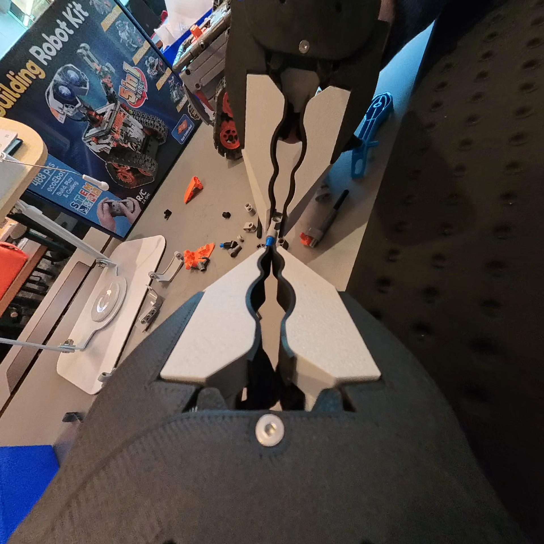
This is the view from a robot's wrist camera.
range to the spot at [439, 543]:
0.036 metres
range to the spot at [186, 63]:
0.269 metres
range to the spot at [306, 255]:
0.205 metres
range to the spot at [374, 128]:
0.212 metres
